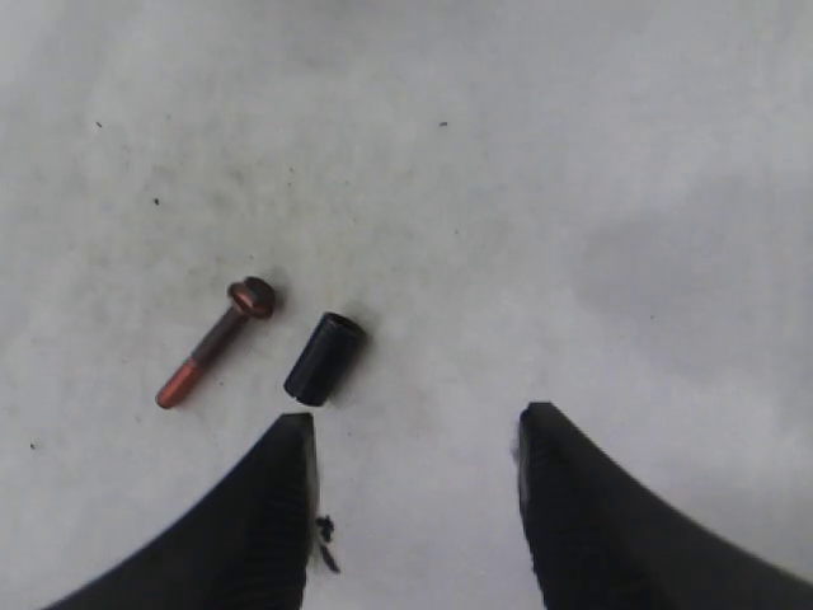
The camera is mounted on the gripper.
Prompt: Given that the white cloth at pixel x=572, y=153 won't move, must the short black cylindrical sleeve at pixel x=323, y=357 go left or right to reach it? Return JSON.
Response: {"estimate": "right"}

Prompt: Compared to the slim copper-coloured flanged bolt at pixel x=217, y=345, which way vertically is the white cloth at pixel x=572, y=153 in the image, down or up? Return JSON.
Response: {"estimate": "up"}

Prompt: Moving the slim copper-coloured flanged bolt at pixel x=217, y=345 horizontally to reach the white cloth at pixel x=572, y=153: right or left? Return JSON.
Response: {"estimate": "right"}

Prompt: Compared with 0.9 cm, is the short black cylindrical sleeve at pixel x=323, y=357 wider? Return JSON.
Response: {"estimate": true}

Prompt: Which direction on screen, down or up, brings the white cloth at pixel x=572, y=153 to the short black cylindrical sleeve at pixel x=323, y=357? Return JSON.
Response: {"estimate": "down"}

